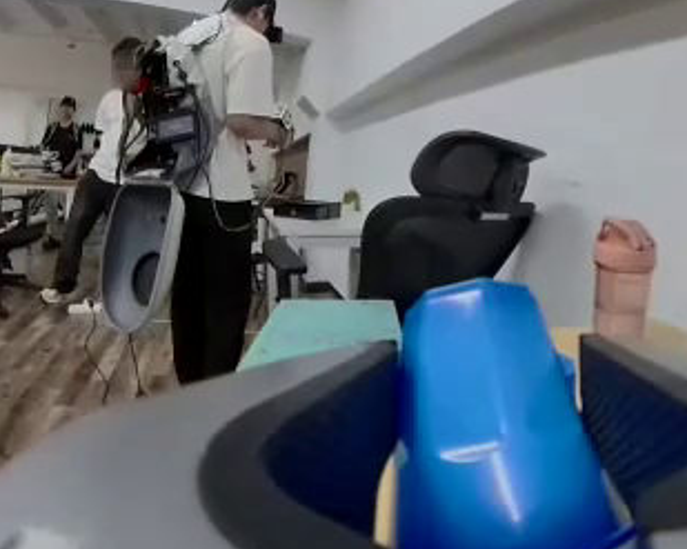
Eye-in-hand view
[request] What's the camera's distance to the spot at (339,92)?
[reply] 216 cm
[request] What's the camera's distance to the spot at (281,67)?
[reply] 348 cm
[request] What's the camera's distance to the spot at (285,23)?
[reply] 238 cm
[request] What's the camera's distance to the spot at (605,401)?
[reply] 8 cm
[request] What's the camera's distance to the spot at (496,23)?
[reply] 74 cm
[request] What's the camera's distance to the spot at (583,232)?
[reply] 67 cm
